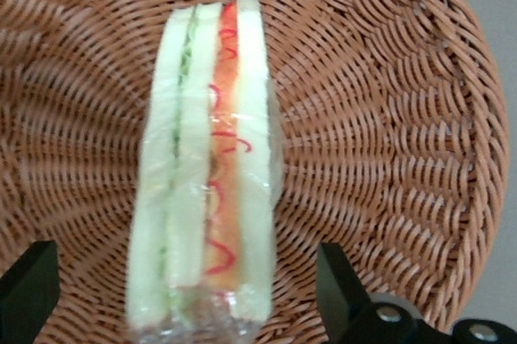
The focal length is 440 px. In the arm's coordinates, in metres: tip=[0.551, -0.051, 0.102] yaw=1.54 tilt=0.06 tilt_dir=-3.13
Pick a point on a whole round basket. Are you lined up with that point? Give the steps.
Whole round basket: pixel (24, 91)
Going straight down, the gripper lands at: (190, 249)
Error right in the image: about -0.100 m
Error up in the image: about 0.053 m
Image right, in the arm's axes = (cos(yaw), sin(yaw)) = (cos(1.54), sin(1.54)) = (0.031, 1.000)
Image up, in the arm's axes = (-sin(yaw), cos(yaw)) = (-1.000, 0.031)
Move = error right * image right + error up * image up = -0.100 * (0.031, 1.000) + 0.053 * (-1.000, 0.031) = (-0.056, -0.098) m
New position = tip + move = (0.551, -0.051) + (-0.056, -0.098) = (0.495, -0.149) m
Length of the move = sqrt((-0.056)^2 + (-0.098)^2) = 0.113 m
Lined up (within 0.02 m)? 0.113 >= 0.02, so no
